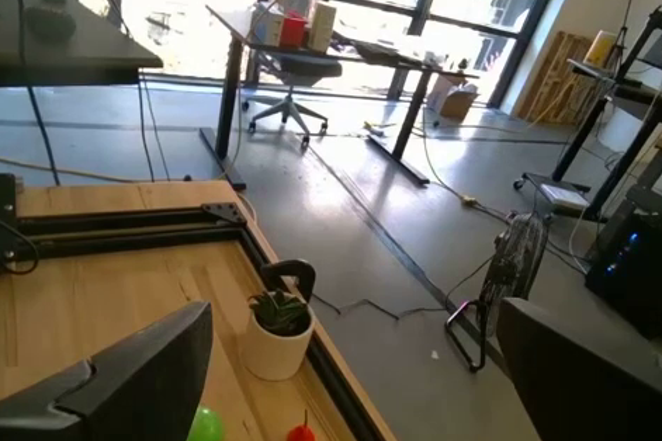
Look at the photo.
Does a move to the right take the gripper toward the white pot seen at column 273, row 354?
A) No
B) Yes
Answer: A
In the camera view, which horizontal direction from the potted plant seen at column 278, row 327 is the gripper in?
A) left
B) right
Answer: B
would the gripper's fingertips end up short of the potted plant seen at column 278, row 327 after going 6.3 inches forward?
A) Yes
B) No
Answer: A
